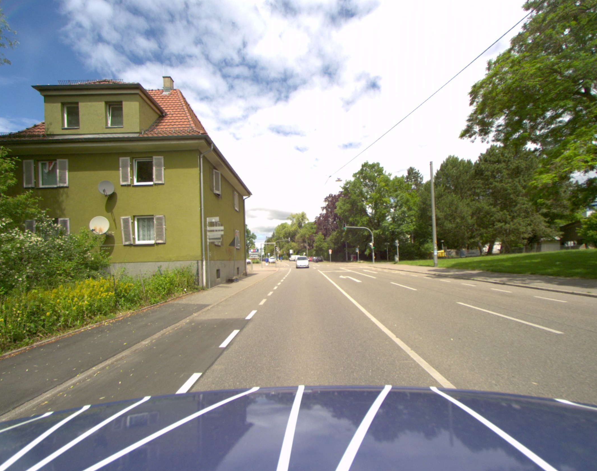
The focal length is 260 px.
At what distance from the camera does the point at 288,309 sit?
26.1 feet

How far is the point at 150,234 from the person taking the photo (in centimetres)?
1228

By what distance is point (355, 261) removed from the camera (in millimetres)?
50114

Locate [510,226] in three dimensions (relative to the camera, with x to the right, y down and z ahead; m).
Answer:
(26.87, -1.10, 32.39)

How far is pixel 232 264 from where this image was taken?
666 inches

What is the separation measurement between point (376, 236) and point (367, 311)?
39.9 meters

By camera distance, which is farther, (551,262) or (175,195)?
(551,262)

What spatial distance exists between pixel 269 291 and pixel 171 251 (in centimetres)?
486

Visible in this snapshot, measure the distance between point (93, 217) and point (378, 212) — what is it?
4152 centimetres

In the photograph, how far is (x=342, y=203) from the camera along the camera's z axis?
52794mm

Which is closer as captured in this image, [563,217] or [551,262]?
[551,262]

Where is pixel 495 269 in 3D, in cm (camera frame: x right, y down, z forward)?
(1324, 235, 1695)

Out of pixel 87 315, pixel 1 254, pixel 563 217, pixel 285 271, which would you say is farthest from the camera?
pixel 563 217

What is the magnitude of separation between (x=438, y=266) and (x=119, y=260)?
2428 centimetres

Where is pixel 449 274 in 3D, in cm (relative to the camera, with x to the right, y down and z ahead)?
(1024, 271, 1710)

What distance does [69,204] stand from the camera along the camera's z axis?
12.1 metres

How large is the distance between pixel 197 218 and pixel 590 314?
13.6 m

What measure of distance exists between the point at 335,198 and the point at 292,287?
66173mm

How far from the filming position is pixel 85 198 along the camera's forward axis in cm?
1212

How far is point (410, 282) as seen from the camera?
45.2 feet

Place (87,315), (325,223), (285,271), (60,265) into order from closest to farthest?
(87,315) < (60,265) < (285,271) < (325,223)

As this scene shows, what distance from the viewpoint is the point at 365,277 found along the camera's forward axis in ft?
58.3

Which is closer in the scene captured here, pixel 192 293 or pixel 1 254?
pixel 1 254
